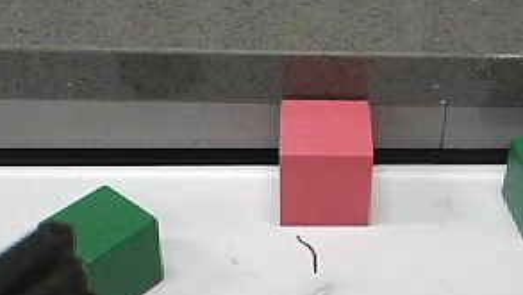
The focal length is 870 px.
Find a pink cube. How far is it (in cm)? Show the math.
Position in the image: (327, 134)
Edge pixels: (326, 101), (326, 224)
Size in the image = 224 - 101 = 123 px
Real size ≈ 8.1 cm
Depth = focal length × real size / size in the image = 870 × 8.1 / 123 = 57.3 cm
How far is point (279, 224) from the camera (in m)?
0.58
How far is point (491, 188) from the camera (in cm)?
61.6
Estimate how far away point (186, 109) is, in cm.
60.4
